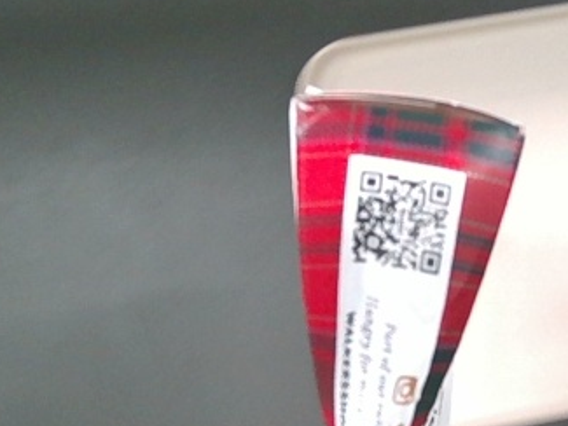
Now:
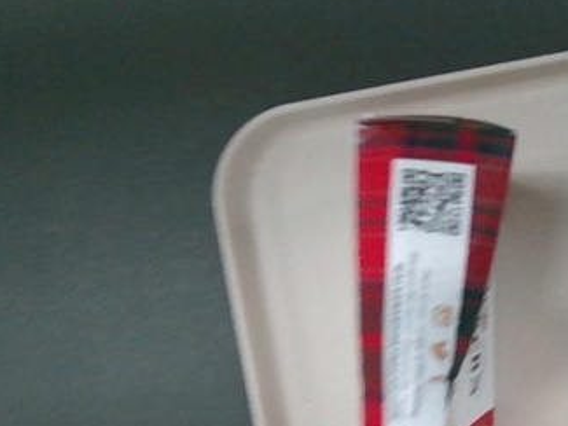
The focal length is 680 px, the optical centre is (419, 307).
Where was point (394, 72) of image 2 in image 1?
[414, 16]
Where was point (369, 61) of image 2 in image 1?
[399, 9]
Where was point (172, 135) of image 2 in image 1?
[277, 50]
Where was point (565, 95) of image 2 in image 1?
[514, 33]
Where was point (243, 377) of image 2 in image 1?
hidden
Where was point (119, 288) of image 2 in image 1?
[244, 146]
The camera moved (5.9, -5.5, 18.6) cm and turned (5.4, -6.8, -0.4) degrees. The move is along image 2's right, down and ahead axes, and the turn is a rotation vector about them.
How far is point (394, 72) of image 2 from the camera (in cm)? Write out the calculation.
Same point in image 1: (414, 16)
Lens distortion: small
With the camera's turn undone = (414, 16) rotated by (-5.4, 6.8, 0.4) degrees = (496, 88)
Disparity in x = 496 - 394 = 102 px
Pixels from centre = 496 - 419 = 77 px
Depth = (focal length · move right - pixels from centre · move ahead) / disparity = (680 · 5.9 - 77 · 18.6) / 102 = (4012 - 1432.2) / 102 = 2579.8 / 102 = 25.3 cm
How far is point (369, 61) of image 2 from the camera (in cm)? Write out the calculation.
Same point in image 1: (399, 9)
Lens distortion: small
With the camera's turn undone = (399, 9) rotated by (-5.4, 6.8, 0.4) degrees = (481, 82)
Disparity in x = 481 - 369 = 112 px
Pixels from centre = 481 - 419 = 62 px
Depth = (focal length · move right - pixels from centre · move ahead) / disparity = (680 · 5.9 - 62 · 18.6) / 112 = (4012 - 1153.2) / 112 = 2858.8 / 112 = 25.5 cm
